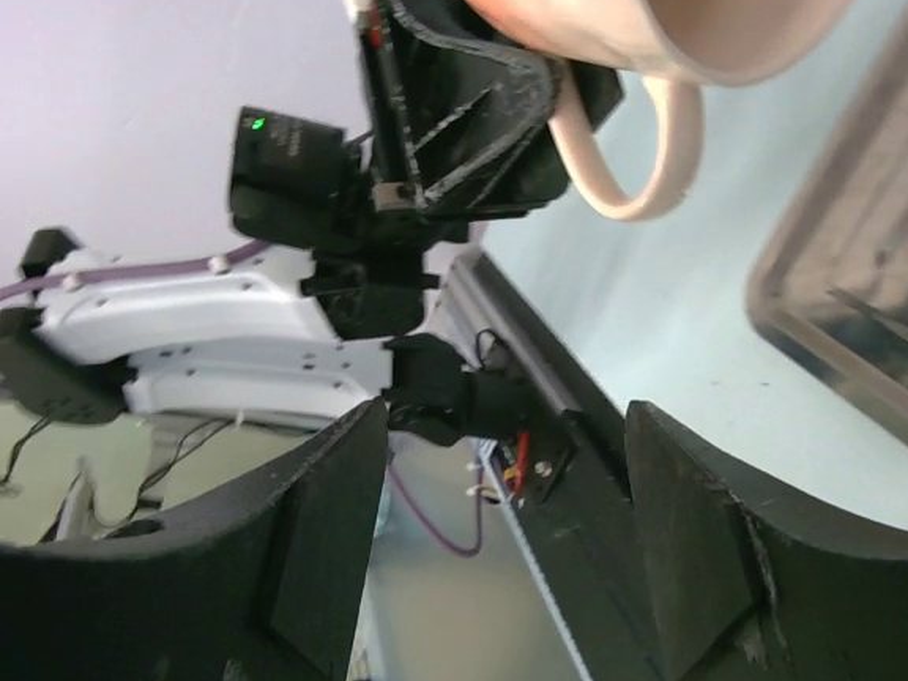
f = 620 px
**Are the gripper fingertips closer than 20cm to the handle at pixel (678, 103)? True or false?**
true

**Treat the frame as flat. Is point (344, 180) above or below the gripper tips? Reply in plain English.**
Point (344, 180) appears above the gripper tips in the frame.

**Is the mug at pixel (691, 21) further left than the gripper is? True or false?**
false

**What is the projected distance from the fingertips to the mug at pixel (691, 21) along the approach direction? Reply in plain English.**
The forward distance from the fingertips along the approach axis to the mug at pixel (691, 21) is 7.2cm.

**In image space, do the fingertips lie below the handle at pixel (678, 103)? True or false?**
True.

